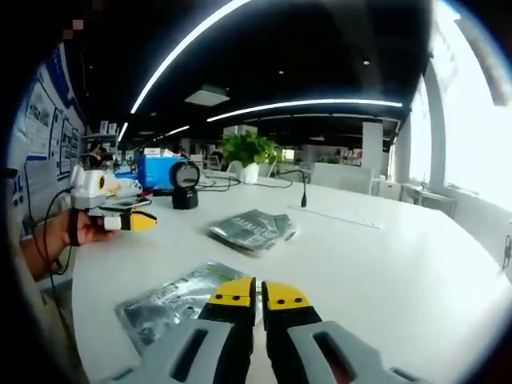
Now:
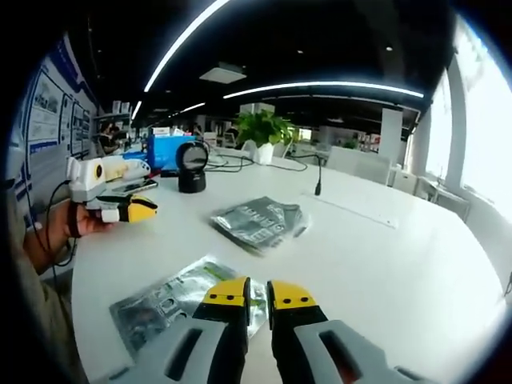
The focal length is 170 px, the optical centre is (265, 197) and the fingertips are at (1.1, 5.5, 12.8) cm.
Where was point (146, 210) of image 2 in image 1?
[147, 219]
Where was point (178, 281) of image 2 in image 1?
[183, 280]
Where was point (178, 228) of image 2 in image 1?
[177, 238]
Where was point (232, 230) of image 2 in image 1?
[228, 236]
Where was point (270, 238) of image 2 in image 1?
[264, 242]
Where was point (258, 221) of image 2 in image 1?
[250, 229]
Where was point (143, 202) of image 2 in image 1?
[143, 213]
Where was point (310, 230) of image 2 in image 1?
[300, 235]
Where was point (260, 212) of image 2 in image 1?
[252, 222]
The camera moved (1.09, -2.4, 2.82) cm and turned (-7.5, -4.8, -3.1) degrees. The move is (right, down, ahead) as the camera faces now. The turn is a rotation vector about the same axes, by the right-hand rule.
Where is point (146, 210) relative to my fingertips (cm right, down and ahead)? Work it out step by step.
Same point in image 1: (147, 219)
Lens distortion: large, but it mostly cancels out here
Corrected for the turn = (147, 219) rotated by (7.5, 4.8, 3.1) degrees = (167, 190)
Shift in x = 167 − 146 = 21 px
Pixels from centre = 167 − 265 = -98 px
Depth = (focal length × move right − pixels from centre × move ahead) ÷ shift = (170 × 1.09 − (-98) × 2.82) ÷ 21 = (185.3 − (-276.36)) ÷ 21 = 461.66 ÷ 21 = 22.0 cm
Right of the camera ≈ -18.9 cm
Down from the camera ≈ 2.0 cm
Offset = (right, down, depth) − fingertips = (-18.9, 2.0, 22.0) − (1.1, 5.5, 12.8) = (-20.0, -3.5, 9.2) cm
Is that point where the fingertips would close? no
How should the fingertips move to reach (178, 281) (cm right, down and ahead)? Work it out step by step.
Same point in image 1: (183, 280)
Lens distortion: large, but it mostly cancels out here
Corrected for the turn = (183, 280) rotated by (7.5, 4.8, 3.1) degrees = (200, 248)
Shift in y = 248 − 281 = -33 px
Pixels from centre = 248 − 197 = 51 px
Depth = (focal length × move down − pixels from centre × move ahead) ÷ shift = (170 × (-2.4) − 51 × 2.82) ÷ (-33) = (-408 − 143.82) ÷ (-33) = -551.82 ÷ (-33) = 16.7 cm
Right of the camera ≈ -10.4 cm
Down from the camera ≈ 10.1 cm
Offset = (right, down, depth) − fingertips = (-10.4, 10.1, 16.7) − (1.1, 5.5, 12.8) = (-11.5, 4.6, 3.9) cm
Is that point where the fingertips would close? no
